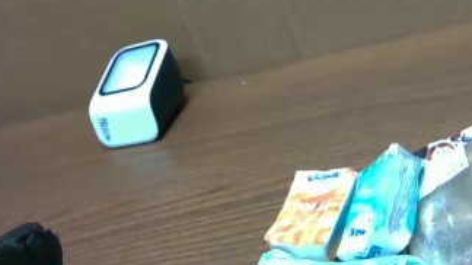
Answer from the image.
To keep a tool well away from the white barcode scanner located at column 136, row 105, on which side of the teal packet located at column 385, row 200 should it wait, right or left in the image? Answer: right
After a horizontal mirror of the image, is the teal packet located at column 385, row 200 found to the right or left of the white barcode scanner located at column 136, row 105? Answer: left
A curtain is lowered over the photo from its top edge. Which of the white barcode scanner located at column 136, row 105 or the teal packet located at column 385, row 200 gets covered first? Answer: the white barcode scanner
